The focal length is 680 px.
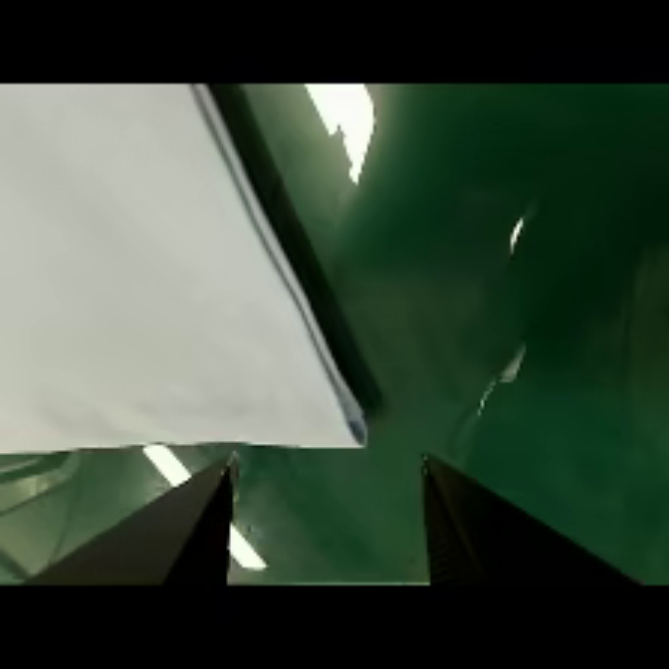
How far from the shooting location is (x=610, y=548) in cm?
24.8

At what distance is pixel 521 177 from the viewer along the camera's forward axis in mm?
170

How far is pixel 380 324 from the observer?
0.211 m

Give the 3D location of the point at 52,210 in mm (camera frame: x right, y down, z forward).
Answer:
(-75, -51, 216)

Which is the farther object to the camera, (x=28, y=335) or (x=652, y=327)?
(x=28, y=335)

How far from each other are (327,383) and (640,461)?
4.04 inches

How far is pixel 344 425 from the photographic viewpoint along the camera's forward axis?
0.796 feet

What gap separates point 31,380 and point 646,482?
0.229m

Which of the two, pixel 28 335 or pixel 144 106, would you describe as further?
pixel 28 335

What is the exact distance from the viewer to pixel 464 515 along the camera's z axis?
0.129 meters

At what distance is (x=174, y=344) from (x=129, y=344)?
0.018m

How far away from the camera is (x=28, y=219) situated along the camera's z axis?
0.222 m

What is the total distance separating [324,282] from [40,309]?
109mm

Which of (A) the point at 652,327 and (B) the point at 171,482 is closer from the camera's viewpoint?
(A) the point at 652,327

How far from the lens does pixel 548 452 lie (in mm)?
227

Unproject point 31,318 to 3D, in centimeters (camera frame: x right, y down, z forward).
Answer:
(-9.5, -2.0, 25.2)

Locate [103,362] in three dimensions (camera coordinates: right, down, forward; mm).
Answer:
(-70, -3, 257)

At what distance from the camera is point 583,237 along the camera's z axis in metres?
0.176

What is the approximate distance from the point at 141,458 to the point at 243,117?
6.47 inches

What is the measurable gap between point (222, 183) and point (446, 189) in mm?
62

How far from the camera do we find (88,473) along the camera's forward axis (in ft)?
1.033
